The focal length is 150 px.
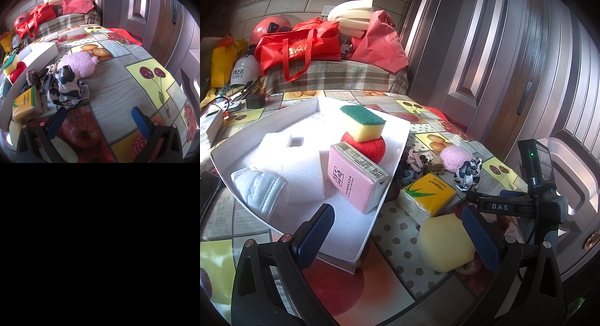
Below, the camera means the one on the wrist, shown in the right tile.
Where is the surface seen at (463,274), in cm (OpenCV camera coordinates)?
(7.5, 12.5, 13.2)

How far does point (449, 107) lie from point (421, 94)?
18.5cm

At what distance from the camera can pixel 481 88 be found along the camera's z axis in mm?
639

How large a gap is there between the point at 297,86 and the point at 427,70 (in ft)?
2.292

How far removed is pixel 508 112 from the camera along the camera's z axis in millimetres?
450

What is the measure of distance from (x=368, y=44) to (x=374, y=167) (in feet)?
2.267

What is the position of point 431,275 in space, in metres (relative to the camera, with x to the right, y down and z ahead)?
(0.036, 0.115, 0.128)

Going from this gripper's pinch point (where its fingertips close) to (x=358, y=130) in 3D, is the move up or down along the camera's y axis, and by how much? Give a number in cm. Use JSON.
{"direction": "up", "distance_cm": 7.6}

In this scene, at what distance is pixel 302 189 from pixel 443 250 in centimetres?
15.8

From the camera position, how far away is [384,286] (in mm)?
108

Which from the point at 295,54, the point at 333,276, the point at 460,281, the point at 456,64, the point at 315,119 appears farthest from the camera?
the point at 456,64

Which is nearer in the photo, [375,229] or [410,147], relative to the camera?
[375,229]

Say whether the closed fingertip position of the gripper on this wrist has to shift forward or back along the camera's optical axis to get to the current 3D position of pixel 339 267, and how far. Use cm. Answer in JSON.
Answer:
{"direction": "back", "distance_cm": 2.4}

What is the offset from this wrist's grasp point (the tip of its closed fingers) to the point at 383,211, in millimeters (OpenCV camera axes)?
(-17, 22, 49)

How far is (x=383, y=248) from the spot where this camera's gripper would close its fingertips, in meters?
0.053

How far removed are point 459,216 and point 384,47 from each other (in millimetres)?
749

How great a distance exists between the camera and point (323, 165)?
0.669 feet

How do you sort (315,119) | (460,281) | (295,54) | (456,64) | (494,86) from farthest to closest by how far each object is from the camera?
(456,64) → (494,86) → (295,54) → (315,119) → (460,281)

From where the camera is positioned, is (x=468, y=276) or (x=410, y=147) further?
(x=410, y=147)

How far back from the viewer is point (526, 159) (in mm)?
150

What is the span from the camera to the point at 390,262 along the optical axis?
130 millimetres

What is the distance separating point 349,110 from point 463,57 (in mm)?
836

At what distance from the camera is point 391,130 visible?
33.1 centimetres

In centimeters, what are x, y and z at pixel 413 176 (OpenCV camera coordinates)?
(2.3, 1.8, 22.5)

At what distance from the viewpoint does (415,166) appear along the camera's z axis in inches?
9.18

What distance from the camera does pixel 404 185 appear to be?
208 millimetres
